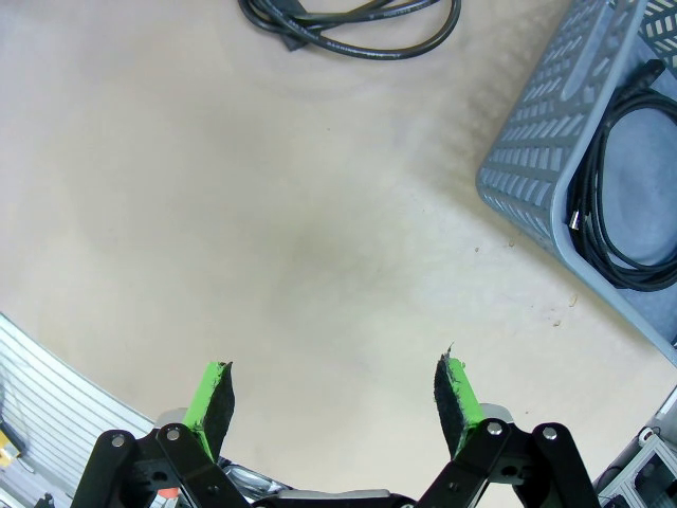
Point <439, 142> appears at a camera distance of 24 centimetres.
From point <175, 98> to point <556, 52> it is 25 centimetres.
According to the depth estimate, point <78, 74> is 22 centimetres from the camera.
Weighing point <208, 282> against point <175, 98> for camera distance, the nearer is point <175, 98>.
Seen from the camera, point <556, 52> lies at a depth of 19 centimetres.
